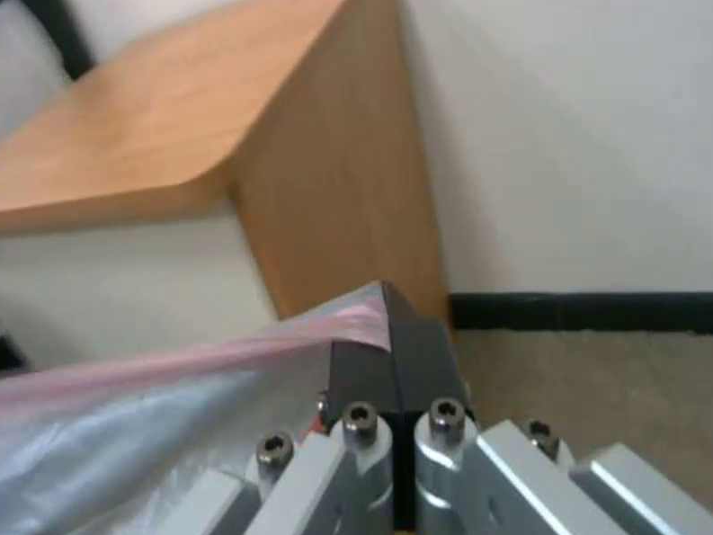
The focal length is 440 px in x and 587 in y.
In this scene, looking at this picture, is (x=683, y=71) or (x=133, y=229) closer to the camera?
(x=133, y=229)

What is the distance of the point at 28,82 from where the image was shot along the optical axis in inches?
22.75

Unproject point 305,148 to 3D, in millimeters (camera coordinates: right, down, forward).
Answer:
(-37, -64, 316)

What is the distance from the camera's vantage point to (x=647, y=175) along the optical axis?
0.51 metres

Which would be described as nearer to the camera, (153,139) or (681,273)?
(153,139)

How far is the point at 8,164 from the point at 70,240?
6.14 inches

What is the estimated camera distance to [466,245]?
64.3cm

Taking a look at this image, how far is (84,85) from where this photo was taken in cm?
53.2

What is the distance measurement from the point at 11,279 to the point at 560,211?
603 mm

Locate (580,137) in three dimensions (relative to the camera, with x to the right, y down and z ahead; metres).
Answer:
(0.262, -0.114, 0.511)

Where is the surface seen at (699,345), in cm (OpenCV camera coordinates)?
(46.4, 7.9, 59.1)

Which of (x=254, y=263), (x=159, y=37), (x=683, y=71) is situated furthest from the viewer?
(x=159, y=37)

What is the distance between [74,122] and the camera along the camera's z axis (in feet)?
1.40

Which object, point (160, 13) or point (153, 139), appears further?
point (160, 13)

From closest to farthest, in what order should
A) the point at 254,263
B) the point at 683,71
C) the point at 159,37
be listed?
the point at 254,263, the point at 683,71, the point at 159,37

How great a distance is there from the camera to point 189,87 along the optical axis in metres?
0.37

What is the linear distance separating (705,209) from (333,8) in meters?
0.47

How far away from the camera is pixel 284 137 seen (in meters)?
0.29

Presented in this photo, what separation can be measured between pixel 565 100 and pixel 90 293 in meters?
0.50

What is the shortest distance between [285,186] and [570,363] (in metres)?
0.52

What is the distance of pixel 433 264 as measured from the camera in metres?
0.63

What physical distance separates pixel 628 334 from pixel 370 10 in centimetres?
50.4

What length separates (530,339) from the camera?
2.236ft
